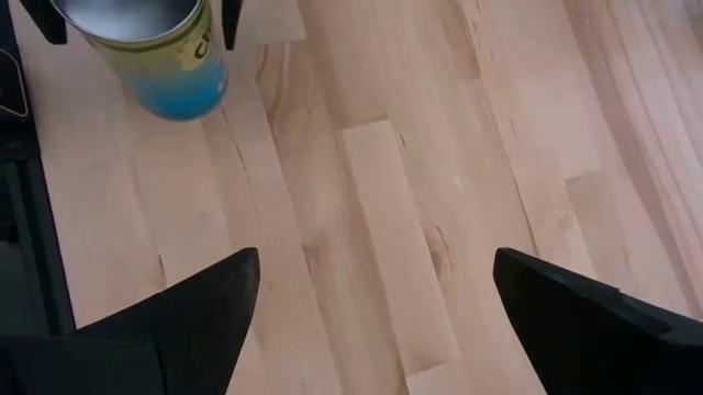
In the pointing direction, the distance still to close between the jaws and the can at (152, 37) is 8.0 cm.
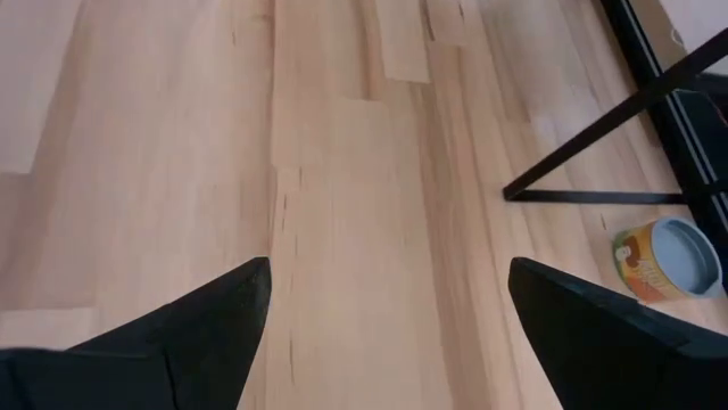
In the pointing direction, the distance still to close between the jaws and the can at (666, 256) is 15.6 cm.
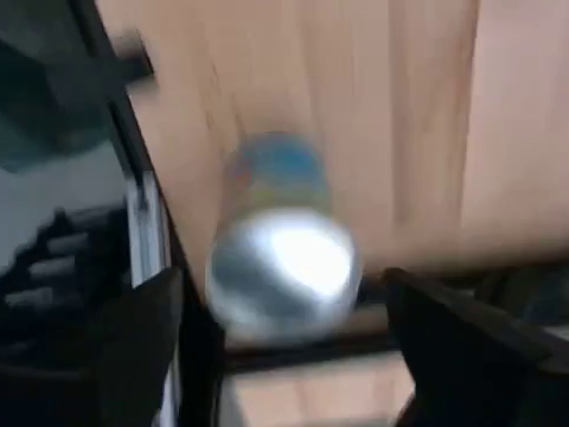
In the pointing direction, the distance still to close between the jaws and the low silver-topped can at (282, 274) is 4.1 cm.
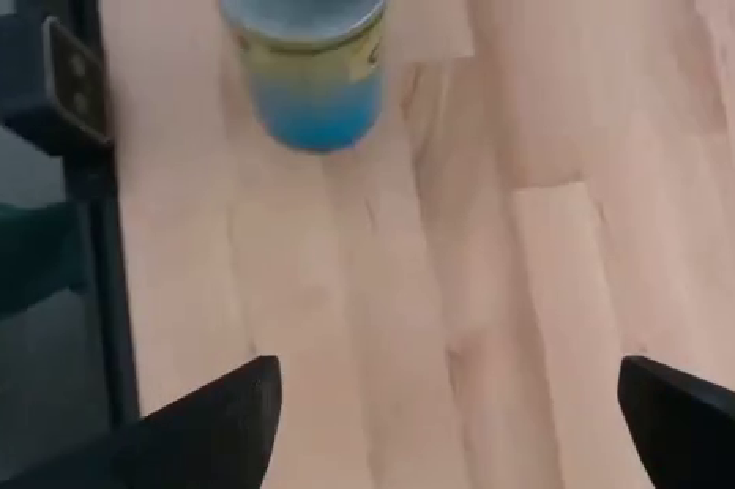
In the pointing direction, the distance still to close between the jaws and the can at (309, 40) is 9.5 cm.
